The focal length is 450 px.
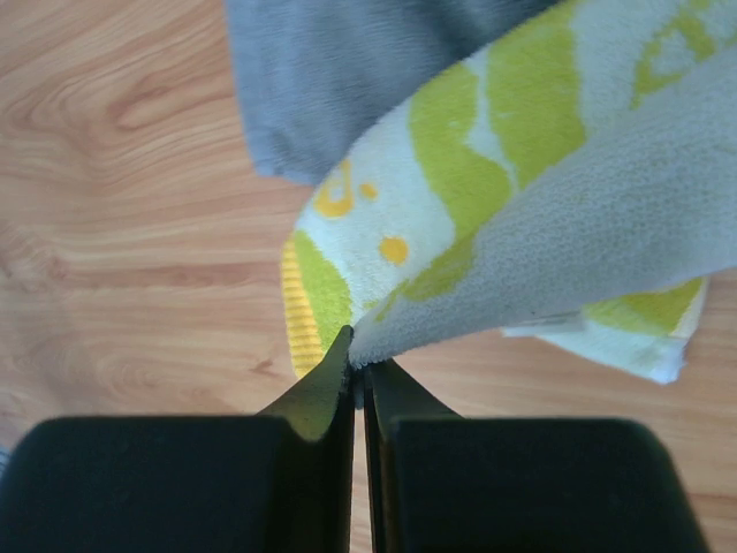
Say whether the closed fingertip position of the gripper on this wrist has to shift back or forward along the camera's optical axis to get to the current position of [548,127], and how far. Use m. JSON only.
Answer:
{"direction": "back", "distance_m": 0.028}

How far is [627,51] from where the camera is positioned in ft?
0.359

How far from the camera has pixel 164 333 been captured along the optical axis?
0.305 meters

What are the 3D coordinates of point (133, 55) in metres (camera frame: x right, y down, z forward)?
(-0.110, -0.105, 0.211)

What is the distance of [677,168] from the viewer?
94 mm

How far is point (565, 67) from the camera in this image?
0.380ft

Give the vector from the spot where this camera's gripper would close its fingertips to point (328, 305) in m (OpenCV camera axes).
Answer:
(-0.013, -0.008, 0.026)

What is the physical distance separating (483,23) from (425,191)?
5.3 cm

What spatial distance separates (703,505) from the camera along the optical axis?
176 mm

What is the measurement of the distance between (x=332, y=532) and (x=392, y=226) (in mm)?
106

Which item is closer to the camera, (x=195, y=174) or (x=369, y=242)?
(x=369, y=242)

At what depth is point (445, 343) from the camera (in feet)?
0.656

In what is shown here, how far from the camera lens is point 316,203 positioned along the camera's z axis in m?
0.170

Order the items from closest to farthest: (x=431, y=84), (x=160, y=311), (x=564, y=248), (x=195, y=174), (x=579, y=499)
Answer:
(x=579, y=499)
(x=564, y=248)
(x=431, y=84)
(x=195, y=174)
(x=160, y=311)

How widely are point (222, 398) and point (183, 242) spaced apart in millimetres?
116

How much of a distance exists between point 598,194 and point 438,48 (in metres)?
0.073

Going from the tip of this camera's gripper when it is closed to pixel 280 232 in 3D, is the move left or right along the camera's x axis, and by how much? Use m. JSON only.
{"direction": "left", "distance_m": 0.039}

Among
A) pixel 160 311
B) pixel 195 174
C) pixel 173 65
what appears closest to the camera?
pixel 173 65

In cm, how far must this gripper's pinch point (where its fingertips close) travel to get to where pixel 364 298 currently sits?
1.9

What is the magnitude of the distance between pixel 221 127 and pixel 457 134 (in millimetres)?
121

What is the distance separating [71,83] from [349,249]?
0.642ft

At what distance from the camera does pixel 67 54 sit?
232 millimetres

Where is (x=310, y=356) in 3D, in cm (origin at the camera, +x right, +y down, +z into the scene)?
(-2.3, 3.5, 19.0)

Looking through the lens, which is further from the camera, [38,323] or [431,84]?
[38,323]

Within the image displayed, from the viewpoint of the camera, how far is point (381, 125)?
15.1 cm

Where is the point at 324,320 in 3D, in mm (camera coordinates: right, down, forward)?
(-16, 19, 179)
